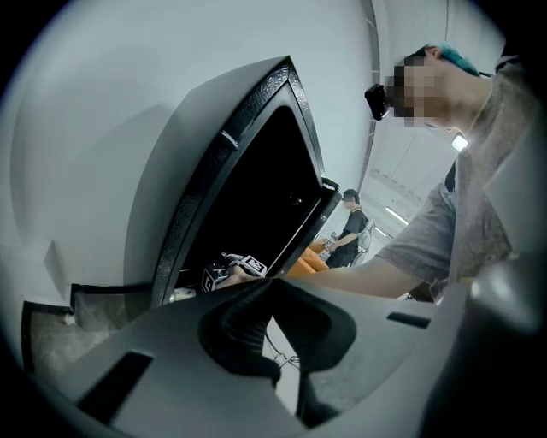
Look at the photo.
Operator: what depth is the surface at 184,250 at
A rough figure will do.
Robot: 13 cm
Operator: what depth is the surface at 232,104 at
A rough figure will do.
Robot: 8 cm
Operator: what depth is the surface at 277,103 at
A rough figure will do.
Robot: 10 cm
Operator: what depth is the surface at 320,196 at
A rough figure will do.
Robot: 38 cm
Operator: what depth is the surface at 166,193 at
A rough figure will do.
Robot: 9 cm
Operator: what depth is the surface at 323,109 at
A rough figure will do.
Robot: 63 cm
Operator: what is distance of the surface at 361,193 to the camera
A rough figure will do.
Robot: 343 cm
